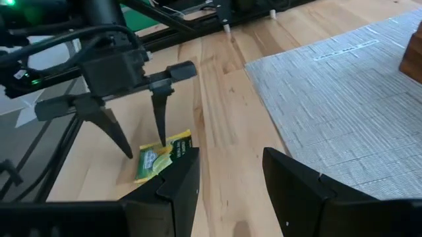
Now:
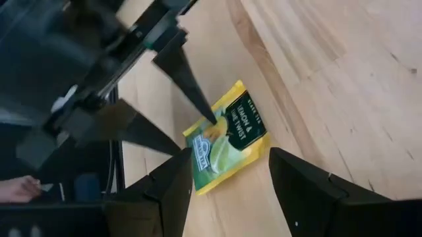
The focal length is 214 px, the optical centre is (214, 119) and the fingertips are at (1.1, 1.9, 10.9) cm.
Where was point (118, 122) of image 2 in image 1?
[107, 119]
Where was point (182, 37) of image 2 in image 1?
[169, 92]
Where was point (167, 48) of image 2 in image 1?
[159, 93]
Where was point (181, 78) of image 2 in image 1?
[159, 112]
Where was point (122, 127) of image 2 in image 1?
[108, 122]
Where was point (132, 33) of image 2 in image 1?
[147, 78]
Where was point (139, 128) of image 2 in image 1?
[116, 129]
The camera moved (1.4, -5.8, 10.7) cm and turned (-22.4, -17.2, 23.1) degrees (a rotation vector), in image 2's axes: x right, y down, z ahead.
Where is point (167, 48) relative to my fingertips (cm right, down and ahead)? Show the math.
Same point in image 1: (159, 93)
Lens distortion: small
With the camera's turn undone = (159, 93) rotated by (22.4, 17.2, -23.1) degrees = (197, 18)
Disparity in x = 197 - 167 = 30 px
Pixels from centre = 197 - 214 = -17 px
Depth = (focal length * move right - pixels from centre * move ahead) / disparity = (214 * 1.4 - (-17) * 10.7) / 30 = (299.6 - (-181.9)) / 30 = 481.5 / 30 = 16.1 cm
Right of the camera = (x - centre x) * depth / focal length = (167 - 214) * 16.1 / 214 = -3.5 cm
Down from the camera = (y - centre y) * depth / focal length = (48 - 119) * 16.1 / 214 = -5.3 cm
From the fingertips = (right, down, depth) - fingertips = (-3.5, -5.3, 16.1) - (1.1, 1.9, 10.9) = (-4.6, -7.2, 5.2) cm
Between the fingers? no
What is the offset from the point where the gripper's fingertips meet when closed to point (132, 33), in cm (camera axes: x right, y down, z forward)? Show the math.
Same point in image 1: (147, 78)
Lens distortion: small
With the camera's turn undone = (147, 78) rotated by (22.4, 17.2, -23.1) degrees = (179, 8)
Disparity in x = 179 - 132 = 47 px
Pixels from centre = 179 - 214 = -35 px
Depth = (focal length * move right - pixels from centre * move ahead) / disparity = (214 * 1.4 - (-35) * 10.7) / 47 = (299.6 - (-374.5)) / 47 = 674.1 / 47 = 14.3 cm
Right of the camera = (x - centre x) * depth / focal length = (132 - 214) * 14.3 / 214 = -5.5 cm
Down from the camera = (y - centre y) * depth / focal length = (33 - 119) * 14.3 / 214 = -5.7 cm
From the fingertips = (right, down, depth) - fingertips = (-5.5, -5.7, 14.3) - (1.1, 1.9, 10.9) = (-6.6, -7.6, 3.4) cm
Between the fingers? no
